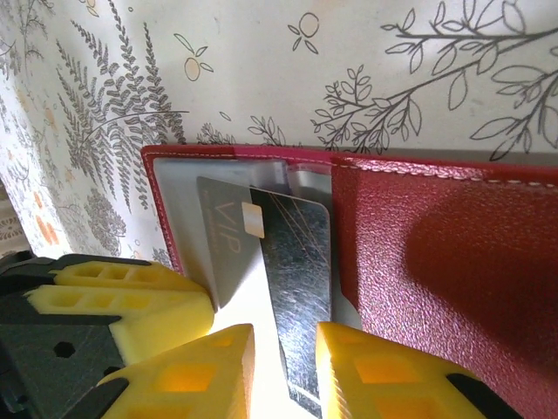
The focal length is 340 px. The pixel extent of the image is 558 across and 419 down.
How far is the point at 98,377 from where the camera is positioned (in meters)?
0.114

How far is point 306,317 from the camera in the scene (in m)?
0.115

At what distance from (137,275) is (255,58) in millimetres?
104

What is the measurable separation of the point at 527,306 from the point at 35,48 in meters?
0.280

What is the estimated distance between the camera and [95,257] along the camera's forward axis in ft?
0.513

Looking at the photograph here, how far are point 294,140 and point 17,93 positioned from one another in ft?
0.947

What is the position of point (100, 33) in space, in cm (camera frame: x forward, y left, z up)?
(15.2, 8.2, 7.9)

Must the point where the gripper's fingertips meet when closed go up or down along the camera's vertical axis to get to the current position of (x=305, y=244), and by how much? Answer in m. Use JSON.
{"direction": "up", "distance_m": 0.025}

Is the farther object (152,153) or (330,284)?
(152,153)

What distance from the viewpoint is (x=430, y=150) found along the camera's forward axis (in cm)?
7.6

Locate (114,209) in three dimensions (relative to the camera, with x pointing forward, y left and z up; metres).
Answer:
(0.220, 0.108, 0.000)

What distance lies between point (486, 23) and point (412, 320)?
70 millimetres

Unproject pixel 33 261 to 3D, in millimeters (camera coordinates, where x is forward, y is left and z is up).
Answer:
(145, 107, -22)

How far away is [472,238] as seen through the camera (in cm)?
7.3

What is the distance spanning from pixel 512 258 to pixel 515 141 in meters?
0.024

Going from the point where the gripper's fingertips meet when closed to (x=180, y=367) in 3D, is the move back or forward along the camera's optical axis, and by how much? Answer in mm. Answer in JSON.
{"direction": "back", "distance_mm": 23}

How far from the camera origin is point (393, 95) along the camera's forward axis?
0.077 m

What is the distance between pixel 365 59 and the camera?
0.255 ft

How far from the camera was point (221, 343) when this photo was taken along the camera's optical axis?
78mm

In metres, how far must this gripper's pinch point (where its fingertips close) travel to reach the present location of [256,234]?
0.036

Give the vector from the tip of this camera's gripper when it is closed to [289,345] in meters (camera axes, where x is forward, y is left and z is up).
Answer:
(0.035, -0.002, -0.016)

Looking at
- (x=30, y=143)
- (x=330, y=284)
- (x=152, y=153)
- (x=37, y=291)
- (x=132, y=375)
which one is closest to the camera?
(x=132, y=375)

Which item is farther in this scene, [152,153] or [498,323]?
[152,153]

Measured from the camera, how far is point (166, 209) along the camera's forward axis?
15.2 centimetres

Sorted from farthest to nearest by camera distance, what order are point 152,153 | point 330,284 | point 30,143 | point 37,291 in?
1. point 30,143
2. point 152,153
3. point 37,291
4. point 330,284

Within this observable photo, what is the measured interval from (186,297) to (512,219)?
113 mm

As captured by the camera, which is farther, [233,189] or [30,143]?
[30,143]
